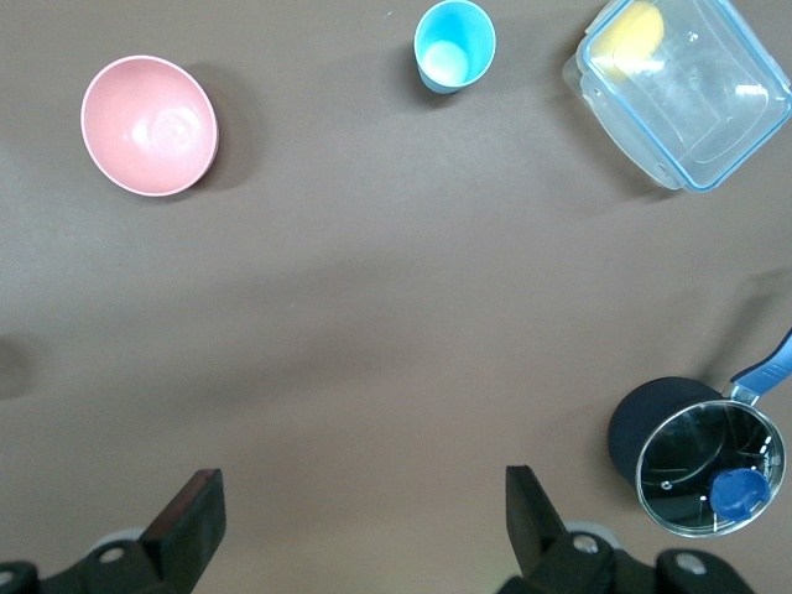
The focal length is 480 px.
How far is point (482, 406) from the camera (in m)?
0.601
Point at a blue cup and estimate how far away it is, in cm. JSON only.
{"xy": [454, 34], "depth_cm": 49.8}
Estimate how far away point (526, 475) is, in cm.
13.9
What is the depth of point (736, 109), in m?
0.479
